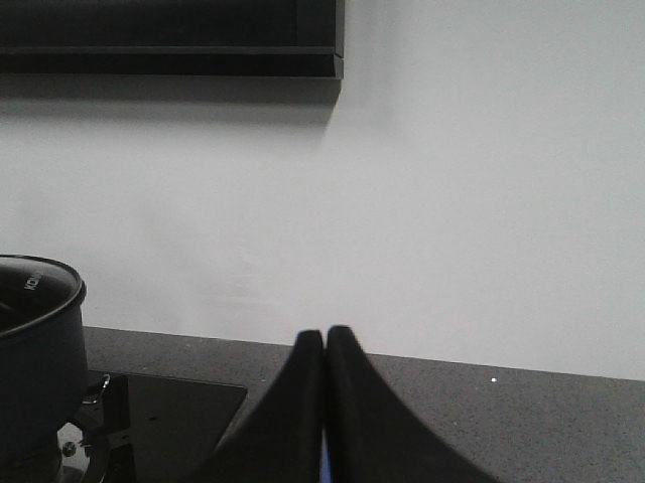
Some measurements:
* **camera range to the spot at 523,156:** 519 mm
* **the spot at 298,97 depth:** 537 mm
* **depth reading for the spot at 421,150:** 532 mm
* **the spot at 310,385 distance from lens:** 86 mm
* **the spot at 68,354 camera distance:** 342 mm
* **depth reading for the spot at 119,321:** 644 mm
